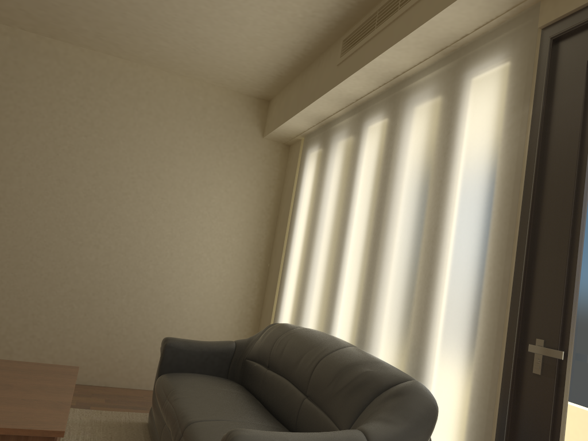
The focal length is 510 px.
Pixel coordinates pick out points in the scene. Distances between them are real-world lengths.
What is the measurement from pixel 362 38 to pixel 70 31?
2.65m

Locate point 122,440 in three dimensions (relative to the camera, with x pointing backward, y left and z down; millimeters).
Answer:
(-3330, 1121, 1440)

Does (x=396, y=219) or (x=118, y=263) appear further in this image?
(x=118, y=263)

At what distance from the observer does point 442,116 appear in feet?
9.11

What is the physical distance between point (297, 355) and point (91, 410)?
1.89 meters

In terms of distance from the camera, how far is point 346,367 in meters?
2.50

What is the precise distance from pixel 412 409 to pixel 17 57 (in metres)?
4.39

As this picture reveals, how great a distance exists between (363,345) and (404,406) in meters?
0.99

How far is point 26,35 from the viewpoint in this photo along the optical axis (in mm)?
4532

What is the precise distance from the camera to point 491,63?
8.12ft

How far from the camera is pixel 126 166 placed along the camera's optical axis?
188 inches

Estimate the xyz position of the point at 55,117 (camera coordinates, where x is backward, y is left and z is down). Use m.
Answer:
(-4.58, 2.14, -0.93)

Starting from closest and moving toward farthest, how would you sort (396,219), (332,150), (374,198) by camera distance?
(396,219) → (374,198) → (332,150)

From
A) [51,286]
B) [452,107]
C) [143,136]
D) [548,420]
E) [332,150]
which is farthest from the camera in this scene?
[143,136]

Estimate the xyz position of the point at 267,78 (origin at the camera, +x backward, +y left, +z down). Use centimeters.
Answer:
(-471, 25, -131)

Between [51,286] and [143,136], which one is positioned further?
[143,136]

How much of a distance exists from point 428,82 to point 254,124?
2551 millimetres

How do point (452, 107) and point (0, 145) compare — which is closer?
point (452, 107)

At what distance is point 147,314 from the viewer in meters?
4.76

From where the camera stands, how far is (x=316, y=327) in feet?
12.4

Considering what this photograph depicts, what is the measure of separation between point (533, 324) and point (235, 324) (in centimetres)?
347

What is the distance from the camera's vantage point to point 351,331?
326 cm

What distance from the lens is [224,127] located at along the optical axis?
5.11 m
